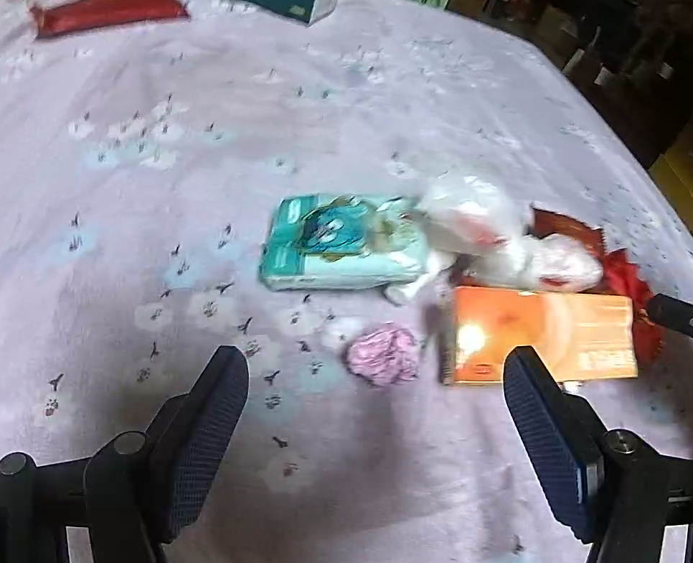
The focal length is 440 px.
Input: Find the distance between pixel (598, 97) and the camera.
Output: 101.7 in
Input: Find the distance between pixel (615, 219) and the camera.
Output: 14.3 in
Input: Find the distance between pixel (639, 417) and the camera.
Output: 8.8 in
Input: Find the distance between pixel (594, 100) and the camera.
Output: 101.2 in
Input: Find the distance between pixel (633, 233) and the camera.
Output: 14.1 in
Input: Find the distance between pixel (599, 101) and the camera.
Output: 100.2 in
